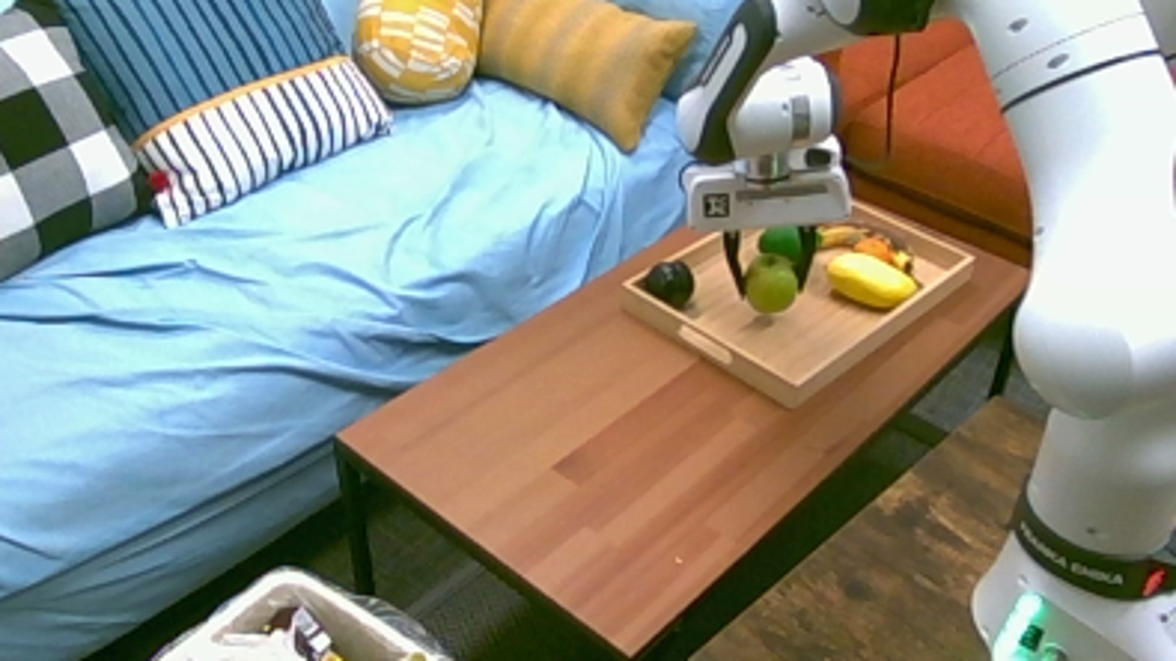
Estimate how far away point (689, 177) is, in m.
1.45
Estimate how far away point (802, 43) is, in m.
1.12
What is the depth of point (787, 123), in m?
1.27
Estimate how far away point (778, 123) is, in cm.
127.1
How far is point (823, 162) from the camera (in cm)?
140.0
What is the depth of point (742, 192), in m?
1.44
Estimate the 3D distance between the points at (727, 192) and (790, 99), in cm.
19.7
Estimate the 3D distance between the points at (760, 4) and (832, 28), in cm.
7.5
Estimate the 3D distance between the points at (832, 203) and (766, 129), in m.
0.21
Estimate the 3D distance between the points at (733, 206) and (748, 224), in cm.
3.0
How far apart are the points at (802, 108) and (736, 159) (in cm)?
8.7
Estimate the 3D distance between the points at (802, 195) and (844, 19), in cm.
37.5
